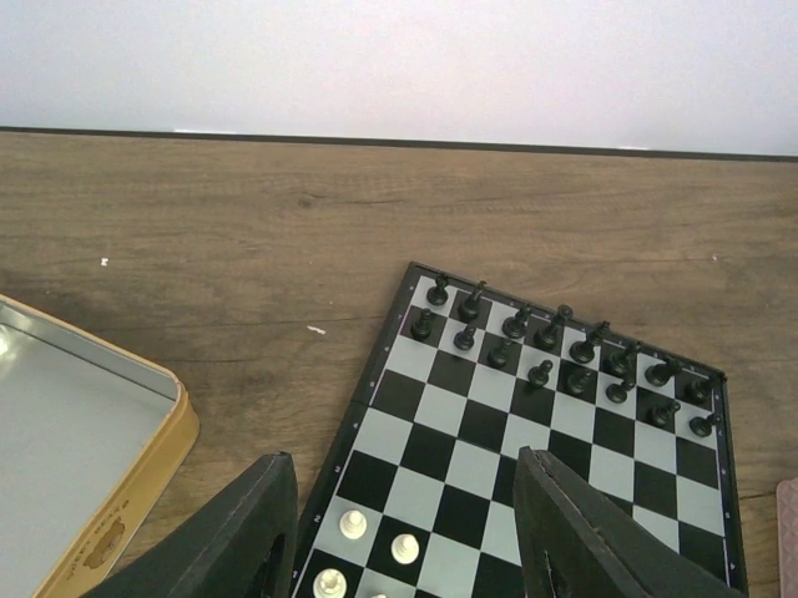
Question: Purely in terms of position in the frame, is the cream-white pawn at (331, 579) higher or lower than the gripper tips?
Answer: Lower.

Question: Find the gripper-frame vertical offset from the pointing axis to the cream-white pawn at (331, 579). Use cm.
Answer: Down by 18.0 cm.

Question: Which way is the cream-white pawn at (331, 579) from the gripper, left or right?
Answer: Left.

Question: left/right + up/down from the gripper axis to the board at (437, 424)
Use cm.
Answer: Right by 2.2 cm, down by 14.7 cm.

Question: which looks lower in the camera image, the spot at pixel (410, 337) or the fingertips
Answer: The fingertips.

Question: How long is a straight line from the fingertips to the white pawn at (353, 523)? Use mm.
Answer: About 217 mm.

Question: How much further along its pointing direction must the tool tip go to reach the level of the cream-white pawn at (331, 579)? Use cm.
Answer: About 10.7 cm.

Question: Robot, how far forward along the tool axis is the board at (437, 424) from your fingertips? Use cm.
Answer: About 20.0 cm.

